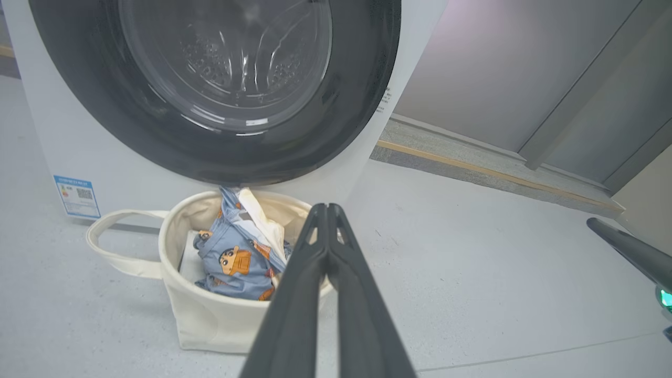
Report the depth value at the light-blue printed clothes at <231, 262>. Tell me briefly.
40.8 cm.
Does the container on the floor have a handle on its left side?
Yes, the container has a looped handle on its left side.
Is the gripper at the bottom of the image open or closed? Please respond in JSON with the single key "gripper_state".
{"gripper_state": "closed"}
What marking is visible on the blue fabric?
The blue fabric bears orange cartoon-like prints.
